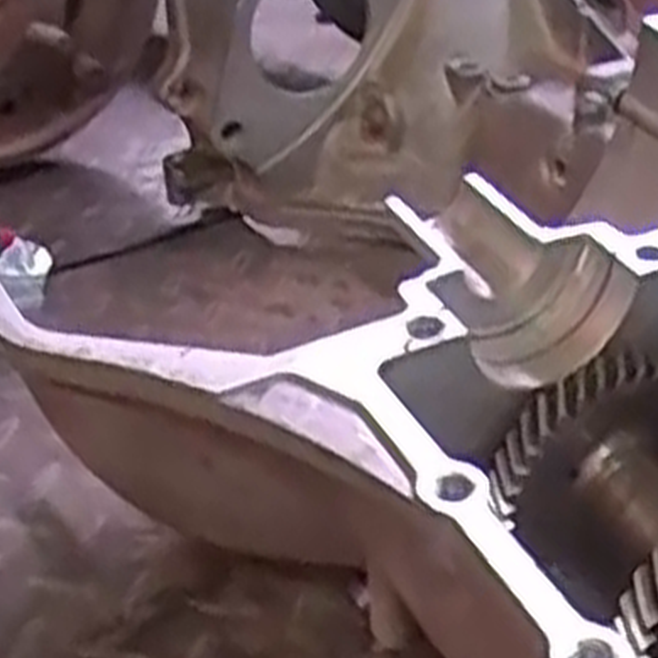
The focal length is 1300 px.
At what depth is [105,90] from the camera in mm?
763

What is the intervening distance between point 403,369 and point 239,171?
0.351 metres

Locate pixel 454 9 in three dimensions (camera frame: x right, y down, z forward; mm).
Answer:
(60, -152, 619)

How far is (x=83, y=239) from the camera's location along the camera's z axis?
66.3cm

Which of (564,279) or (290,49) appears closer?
(564,279)

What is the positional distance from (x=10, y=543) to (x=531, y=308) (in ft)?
0.667

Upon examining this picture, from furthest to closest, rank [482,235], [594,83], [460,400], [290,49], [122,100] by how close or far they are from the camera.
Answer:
[290,49]
[122,100]
[594,83]
[482,235]
[460,400]

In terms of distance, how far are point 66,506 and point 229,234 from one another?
0.760 feet

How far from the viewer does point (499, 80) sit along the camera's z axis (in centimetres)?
60.1

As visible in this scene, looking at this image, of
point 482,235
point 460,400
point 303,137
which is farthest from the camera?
point 303,137

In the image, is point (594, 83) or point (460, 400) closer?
point (460, 400)

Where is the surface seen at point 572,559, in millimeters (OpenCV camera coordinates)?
(65, 61, 342)

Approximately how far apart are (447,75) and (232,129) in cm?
10.6

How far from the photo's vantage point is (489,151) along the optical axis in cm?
60.4

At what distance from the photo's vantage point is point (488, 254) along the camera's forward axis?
0.370 metres

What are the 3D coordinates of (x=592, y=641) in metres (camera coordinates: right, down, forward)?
(0.050, 0.059, 0.243)

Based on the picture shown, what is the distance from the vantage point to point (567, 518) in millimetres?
343

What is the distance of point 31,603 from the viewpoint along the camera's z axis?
0.426 m

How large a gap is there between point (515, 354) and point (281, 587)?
12.5cm

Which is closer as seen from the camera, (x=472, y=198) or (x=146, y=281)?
(x=472, y=198)

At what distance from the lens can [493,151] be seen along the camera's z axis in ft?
1.975

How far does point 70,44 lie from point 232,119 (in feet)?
0.470

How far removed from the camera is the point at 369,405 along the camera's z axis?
0.302 meters
